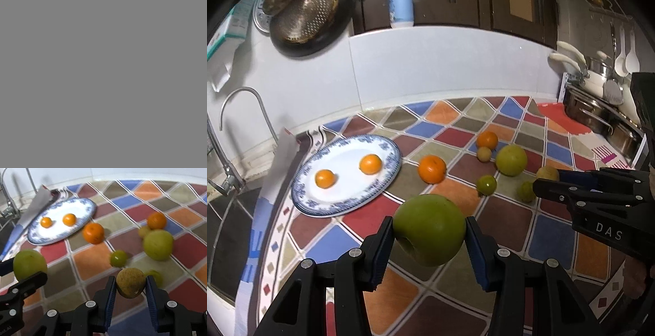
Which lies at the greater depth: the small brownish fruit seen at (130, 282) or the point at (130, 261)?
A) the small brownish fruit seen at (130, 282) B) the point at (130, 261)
B)
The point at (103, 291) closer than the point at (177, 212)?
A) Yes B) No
A)
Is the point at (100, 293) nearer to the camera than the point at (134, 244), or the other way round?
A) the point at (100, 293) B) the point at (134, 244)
A)
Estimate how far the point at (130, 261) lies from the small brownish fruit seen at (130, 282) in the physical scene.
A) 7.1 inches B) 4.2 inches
B)
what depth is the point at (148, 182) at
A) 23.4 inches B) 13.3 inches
B)
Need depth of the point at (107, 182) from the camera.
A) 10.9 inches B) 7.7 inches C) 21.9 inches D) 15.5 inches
D)
